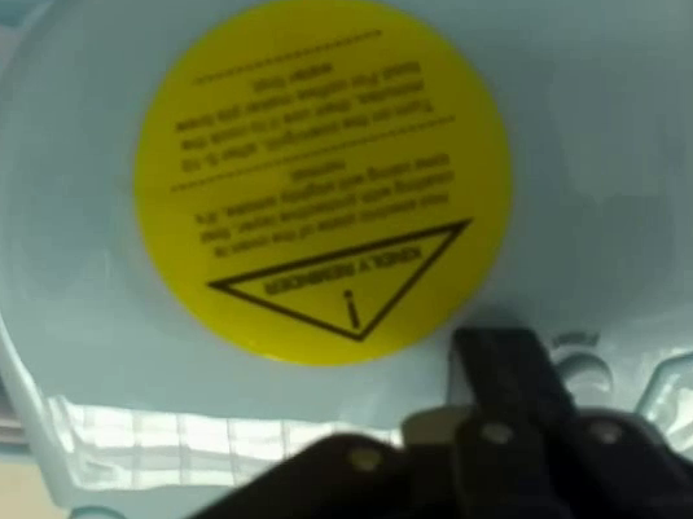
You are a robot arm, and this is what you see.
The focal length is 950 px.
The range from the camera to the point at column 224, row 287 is 16.9 cm.
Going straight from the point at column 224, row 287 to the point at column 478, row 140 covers 5.1 cm.
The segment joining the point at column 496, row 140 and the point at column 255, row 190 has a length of 4.2 cm.
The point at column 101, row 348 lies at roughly 17.3 cm from the camera.
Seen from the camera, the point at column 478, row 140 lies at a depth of 16.1 cm.
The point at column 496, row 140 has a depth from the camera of 16.1 cm.
